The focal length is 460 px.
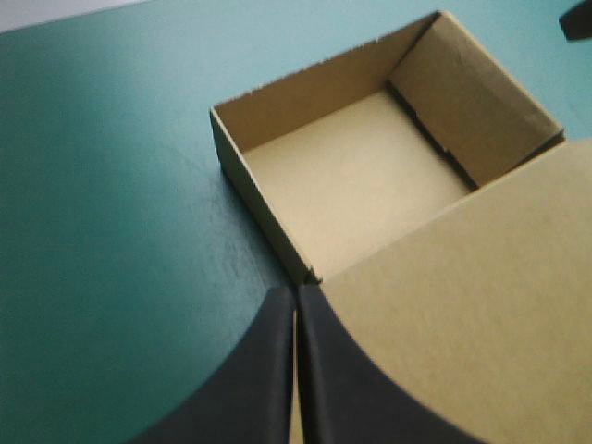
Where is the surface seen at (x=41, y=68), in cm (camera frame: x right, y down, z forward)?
(-30.5, -15.8, 56.2)

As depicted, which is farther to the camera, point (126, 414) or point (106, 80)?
point (106, 80)

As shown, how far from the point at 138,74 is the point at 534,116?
0.44m

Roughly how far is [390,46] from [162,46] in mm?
290

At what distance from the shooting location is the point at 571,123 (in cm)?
57.8

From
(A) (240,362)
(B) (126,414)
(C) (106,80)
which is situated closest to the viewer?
(A) (240,362)

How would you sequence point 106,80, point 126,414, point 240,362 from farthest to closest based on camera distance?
point 106,80
point 126,414
point 240,362

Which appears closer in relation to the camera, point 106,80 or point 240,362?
point 240,362

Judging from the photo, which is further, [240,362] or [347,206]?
[347,206]

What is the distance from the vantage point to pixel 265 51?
0.60 meters

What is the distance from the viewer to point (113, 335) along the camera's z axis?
0.43 m

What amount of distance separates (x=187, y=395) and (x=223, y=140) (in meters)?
0.23

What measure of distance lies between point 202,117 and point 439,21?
0.28m

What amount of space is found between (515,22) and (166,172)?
0.52m

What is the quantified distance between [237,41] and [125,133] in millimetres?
192

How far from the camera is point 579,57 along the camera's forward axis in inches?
24.78

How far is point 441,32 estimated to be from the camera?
1.556ft

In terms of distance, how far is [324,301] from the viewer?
10.4 cm

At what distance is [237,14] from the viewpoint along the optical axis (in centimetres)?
62.2

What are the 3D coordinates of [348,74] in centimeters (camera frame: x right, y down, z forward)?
(6.0, -13.4, 49.3)

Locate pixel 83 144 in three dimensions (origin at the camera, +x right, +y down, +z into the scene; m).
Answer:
(-0.235, -0.061, 0.520)

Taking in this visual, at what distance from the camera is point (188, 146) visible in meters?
0.53

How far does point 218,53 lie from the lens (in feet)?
1.94
